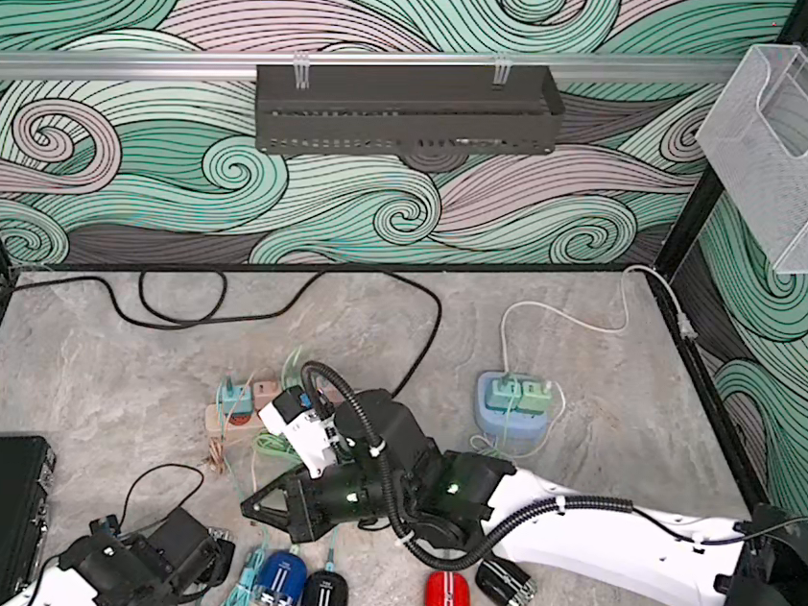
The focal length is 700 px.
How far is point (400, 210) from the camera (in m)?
1.21
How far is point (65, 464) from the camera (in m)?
0.99
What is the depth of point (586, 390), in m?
1.08
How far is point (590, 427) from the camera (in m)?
1.03
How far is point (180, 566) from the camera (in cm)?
67.2
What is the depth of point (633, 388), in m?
1.07
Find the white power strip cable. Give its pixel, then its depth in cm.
(689, 329), 118.9 cm
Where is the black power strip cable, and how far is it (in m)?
(187, 298), 1.203 m
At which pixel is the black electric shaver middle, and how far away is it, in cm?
(325, 602), 83.5 cm
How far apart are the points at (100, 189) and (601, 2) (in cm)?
79.3
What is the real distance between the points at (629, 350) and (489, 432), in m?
0.31
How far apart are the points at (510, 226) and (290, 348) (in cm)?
45.2
